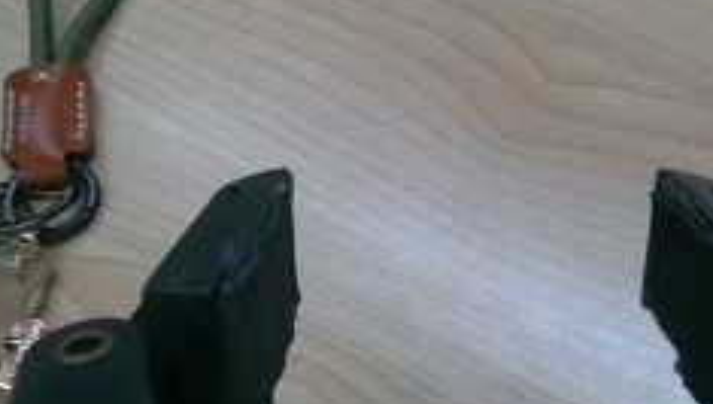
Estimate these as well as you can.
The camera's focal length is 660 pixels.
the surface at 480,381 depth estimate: 16.9 cm
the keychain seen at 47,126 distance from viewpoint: 20.6 cm
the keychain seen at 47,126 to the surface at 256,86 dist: 6.3 cm
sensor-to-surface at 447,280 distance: 18.0 cm
